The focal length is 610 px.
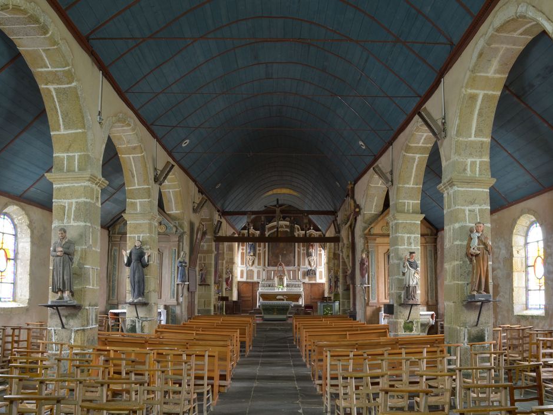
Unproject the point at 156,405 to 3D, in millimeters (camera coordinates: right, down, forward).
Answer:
(-1377, 2282, 7019)

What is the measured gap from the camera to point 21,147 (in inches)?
508

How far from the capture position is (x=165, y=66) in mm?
12588

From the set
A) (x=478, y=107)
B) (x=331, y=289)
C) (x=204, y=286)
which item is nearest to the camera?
(x=478, y=107)

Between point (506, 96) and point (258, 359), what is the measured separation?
830 cm

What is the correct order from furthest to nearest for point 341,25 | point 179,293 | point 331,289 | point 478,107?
point 331,289 > point 179,293 > point 341,25 > point 478,107

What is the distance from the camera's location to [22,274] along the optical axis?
616 inches

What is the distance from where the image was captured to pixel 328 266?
37.0 m

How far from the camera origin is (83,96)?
993 centimetres

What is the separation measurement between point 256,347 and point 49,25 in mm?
11742

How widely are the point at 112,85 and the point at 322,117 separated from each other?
8.22 m

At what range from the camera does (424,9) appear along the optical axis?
10.1 m

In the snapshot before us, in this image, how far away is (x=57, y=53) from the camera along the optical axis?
29.8 feet

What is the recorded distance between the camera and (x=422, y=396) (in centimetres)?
491

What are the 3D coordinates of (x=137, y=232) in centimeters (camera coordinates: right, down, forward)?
(-336, 59, 1472)

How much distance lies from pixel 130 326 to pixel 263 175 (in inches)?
612

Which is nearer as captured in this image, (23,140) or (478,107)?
(478,107)

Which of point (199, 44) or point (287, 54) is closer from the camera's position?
point (199, 44)

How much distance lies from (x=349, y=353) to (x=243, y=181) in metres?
19.5

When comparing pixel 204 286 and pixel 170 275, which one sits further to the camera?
pixel 204 286

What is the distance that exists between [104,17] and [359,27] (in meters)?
4.93

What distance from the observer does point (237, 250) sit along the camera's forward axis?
129 ft

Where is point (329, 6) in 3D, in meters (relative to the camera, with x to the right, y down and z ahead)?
(1.04, -3.98, 12.03)
